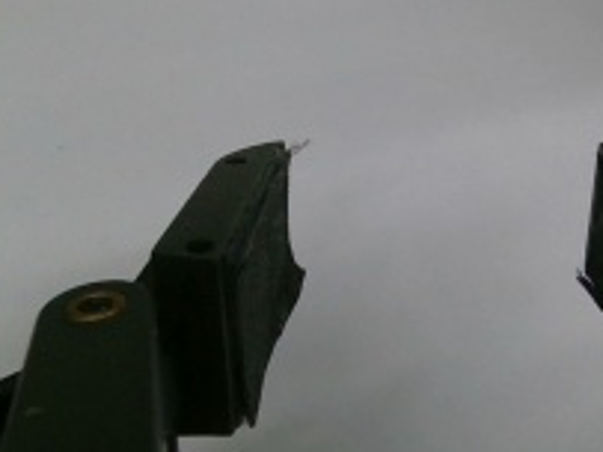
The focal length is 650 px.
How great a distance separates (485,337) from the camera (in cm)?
14.8

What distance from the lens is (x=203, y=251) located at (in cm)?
8.1

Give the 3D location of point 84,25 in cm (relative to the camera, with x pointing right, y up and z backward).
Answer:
(-6.0, 5.6, -18.8)

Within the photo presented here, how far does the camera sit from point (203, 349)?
8.1 cm

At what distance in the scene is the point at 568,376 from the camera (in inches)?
5.69

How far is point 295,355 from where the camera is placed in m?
0.144

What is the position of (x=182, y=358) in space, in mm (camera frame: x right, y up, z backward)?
(-14, -16, -82)

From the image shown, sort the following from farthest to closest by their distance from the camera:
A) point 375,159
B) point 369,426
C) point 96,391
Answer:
point 375,159 > point 369,426 > point 96,391

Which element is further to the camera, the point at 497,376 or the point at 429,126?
the point at 429,126

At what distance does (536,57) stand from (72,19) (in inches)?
5.45

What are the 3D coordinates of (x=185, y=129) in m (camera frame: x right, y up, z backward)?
(-0.029, 0.025, -0.172)

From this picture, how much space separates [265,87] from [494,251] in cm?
7.7

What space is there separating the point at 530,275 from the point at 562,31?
0.313 ft

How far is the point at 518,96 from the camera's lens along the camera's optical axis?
187mm

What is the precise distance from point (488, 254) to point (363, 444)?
5.7cm

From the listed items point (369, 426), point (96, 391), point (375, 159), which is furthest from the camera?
point (375, 159)

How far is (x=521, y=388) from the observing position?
14.3 centimetres

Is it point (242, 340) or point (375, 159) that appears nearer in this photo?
point (242, 340)

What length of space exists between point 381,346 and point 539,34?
12.2cm

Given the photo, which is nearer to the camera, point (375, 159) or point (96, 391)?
point (96, 391)

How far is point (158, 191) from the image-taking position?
0.533ft

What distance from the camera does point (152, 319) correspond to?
7.4cm

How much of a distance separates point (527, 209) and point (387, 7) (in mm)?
82
